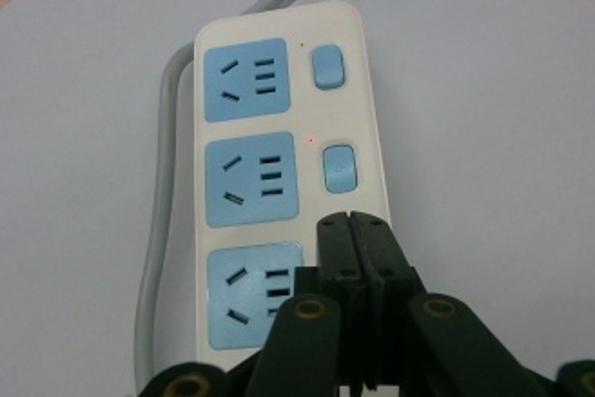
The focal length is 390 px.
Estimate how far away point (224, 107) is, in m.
0.154
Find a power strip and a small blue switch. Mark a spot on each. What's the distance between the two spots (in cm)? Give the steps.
Power strip: pixel (289, 169), depth ≈ 14.4 cm
Small blue switch: pixel (327, 55), depth ≈ 15.4 cm
Offset across the image ≈ 4.8 cm
Depth offset = 15.4 - 14.4 = 1.0 cm
Total distance = √(offset across the image² + depth offset²) = √(4.8² + 1.0²) = 4.9 cm
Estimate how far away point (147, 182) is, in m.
0.183
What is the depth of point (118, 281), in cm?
17.1
